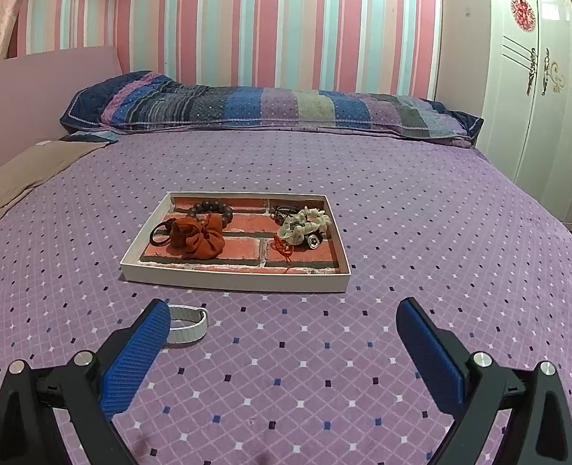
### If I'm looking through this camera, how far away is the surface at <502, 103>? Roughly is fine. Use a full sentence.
The surface at <502, 103> lies at roughly 40 in from the camera.

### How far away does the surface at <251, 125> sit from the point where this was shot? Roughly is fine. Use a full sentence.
The camera depth at the surface at <251, 125> is 44 in.

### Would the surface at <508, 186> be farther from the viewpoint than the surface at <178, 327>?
yes

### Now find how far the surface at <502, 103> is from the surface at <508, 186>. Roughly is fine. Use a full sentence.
The distance separating the surface at <508, 186> and the surface at <502, 103> is roughly 25 in.

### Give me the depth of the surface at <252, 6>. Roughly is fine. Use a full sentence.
The depth of the surface at <252, 6> is 51 in.

